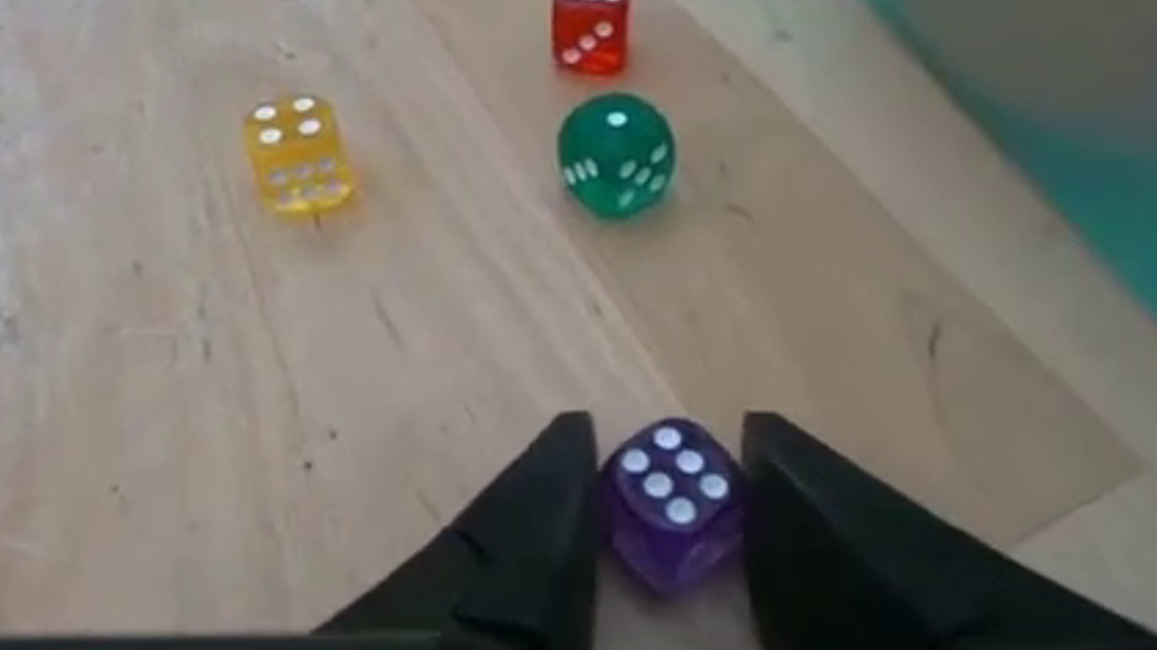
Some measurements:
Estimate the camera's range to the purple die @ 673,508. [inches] 4.0 in
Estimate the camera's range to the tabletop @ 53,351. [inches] 5.1 in
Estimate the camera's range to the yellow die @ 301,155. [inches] 5.5 in
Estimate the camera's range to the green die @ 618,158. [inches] 5.4 in
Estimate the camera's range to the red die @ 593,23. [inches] 6.3 in
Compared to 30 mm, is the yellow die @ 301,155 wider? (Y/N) N
